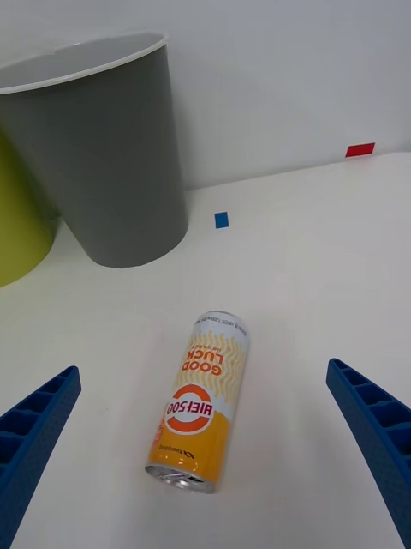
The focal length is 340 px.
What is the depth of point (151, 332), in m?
0.363
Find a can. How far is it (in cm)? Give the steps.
Pixel: (198, 401)
Edges: (179, 487), (227, 312)
Span in pixels = sqrt((227 - 179)^2 + (487 - 312)^2) = 181 px
True span: about 14.1 cm
Depth = focal length * true span / span in pixels = 340 * 14.1 / 181 = 26.5 cm
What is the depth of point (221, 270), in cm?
41.5
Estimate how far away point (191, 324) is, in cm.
36.2
